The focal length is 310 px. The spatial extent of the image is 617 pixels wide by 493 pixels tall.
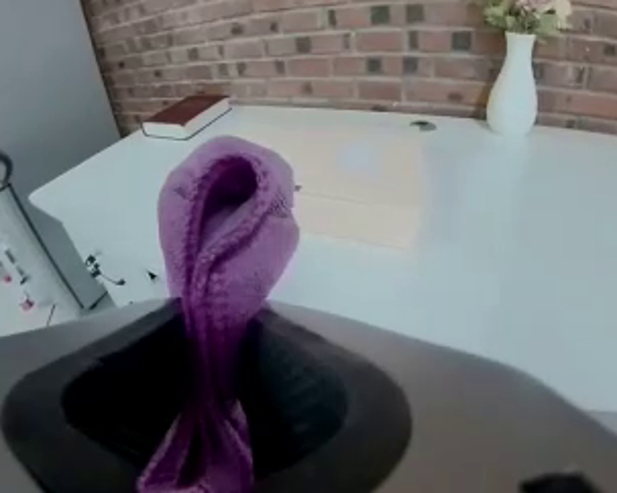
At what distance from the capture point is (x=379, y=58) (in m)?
0.664

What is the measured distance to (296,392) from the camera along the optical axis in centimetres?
9.1

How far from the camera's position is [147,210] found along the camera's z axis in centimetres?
48.9

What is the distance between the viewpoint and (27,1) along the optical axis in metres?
0.463

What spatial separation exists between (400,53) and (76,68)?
1.061 meters

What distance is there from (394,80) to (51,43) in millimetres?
1086

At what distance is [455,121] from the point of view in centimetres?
68.5

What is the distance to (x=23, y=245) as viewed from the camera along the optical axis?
2.728 feet

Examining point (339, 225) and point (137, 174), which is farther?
point (137, 174)

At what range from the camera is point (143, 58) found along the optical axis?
825mm

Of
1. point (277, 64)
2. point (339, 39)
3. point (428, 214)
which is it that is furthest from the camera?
point (277, 64)

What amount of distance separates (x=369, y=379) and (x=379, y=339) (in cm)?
2.2

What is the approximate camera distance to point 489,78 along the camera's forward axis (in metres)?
0.630

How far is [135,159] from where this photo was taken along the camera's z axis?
2.062ft

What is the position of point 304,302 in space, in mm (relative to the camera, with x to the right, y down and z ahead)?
(-4, 64, 370)

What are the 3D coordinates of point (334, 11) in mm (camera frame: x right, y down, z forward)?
(99, -542, 605)

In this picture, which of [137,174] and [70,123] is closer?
[137,174]

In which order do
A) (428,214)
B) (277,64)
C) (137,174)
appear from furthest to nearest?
(277,64) → (137,174) → (428,214)

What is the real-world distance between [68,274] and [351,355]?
4.284 feet

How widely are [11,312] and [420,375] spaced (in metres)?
1.849

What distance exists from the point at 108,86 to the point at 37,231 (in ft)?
2.209

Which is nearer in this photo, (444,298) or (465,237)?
(444,298)

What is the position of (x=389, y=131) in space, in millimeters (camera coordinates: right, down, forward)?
(190, -242, 664)
